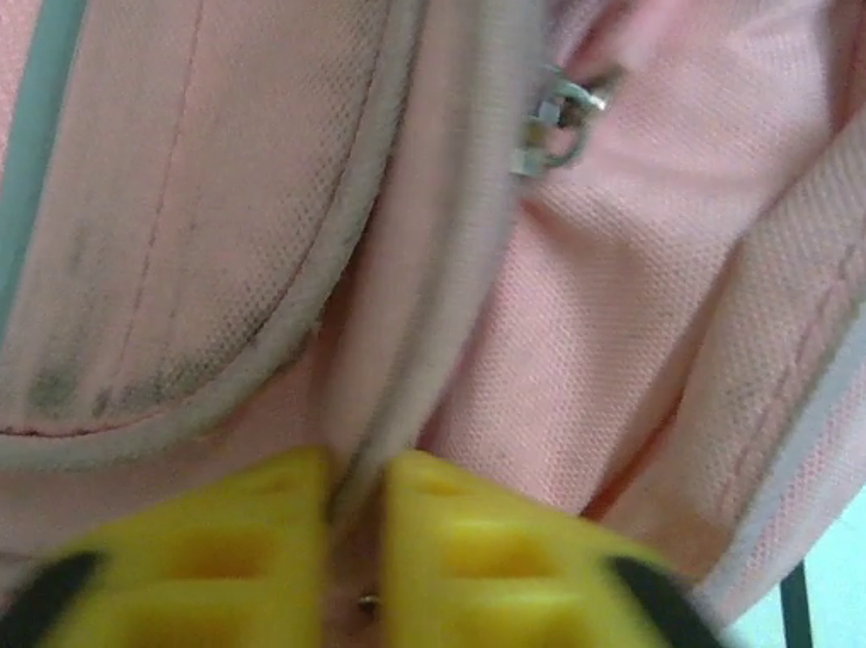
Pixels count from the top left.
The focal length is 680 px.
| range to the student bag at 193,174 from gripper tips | 5.0 centimeters |
